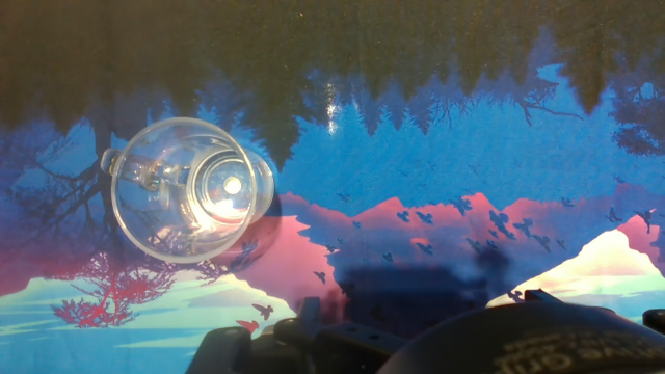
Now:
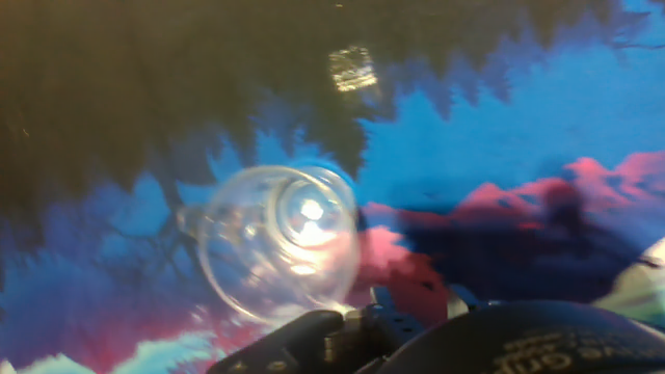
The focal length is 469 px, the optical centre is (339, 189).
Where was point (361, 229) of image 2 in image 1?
[274, 214]
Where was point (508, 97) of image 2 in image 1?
[427, 127]
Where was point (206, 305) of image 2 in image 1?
[108, 253]
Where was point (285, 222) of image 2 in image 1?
[203, 190]
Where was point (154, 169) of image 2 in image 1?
[93, 115]
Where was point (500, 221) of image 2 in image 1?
[398, 234]
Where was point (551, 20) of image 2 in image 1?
[474, 72]
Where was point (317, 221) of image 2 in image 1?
[234, 197]
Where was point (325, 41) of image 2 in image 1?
[282, 40]
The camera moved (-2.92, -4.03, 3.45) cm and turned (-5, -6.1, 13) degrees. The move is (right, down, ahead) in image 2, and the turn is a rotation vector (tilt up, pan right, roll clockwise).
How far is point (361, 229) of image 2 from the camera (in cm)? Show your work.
Same point in image 1: (274, 214)
Lens distortion: small
With the camera's turn undone = (274, 214) rotated by (5, 6.1, -13) degrees = (327, 182)
Shift in y = 182 − 229 = -47 px
Pixels from centre = 182 − 189 = -7 px
Depth = (focal length × move down − pixels from centre × move ahead) ÷ shift = (469 × (-4.03) − (-7) × 3.45) ÷ (-47) = (-1890.07 − (-24.15)) ÷ (-47) = -1865.92 ÷ (-47) = 39.7 cm
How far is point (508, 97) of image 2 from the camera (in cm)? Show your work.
Same point in image 1: (427, 127)
Lens distortion: small
With the camera's turn undone = (427, 127) rotated by (5, 6.1, -13) degrees = (460, 58)
Shift in x = 460 − 508 = -48 px
Pixels from centre = 460 − 339 = 121 px
Depth = (focal length × move right − pixels from centre × move ahead) ÷ shift = (469 × (-2.92) − 121 × 3.45) ÷ (-48) = (-1369.48 − 417.45) ÷ (-48) = -1786.93 ÷ (-48) = 37.2 cm
